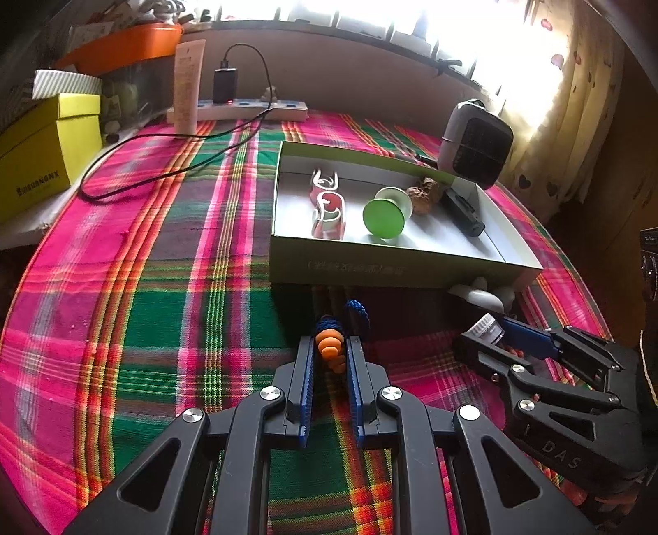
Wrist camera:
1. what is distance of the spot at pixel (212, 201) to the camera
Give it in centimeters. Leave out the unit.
19.1
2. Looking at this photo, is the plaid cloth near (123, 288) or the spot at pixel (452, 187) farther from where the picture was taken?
spot at pixel (452, 187)
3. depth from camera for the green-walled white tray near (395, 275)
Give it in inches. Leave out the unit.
6.0
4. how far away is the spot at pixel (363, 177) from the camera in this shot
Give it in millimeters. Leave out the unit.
251
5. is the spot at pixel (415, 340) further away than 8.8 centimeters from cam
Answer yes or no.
Yes.
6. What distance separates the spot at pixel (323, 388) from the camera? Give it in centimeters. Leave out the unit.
11.7
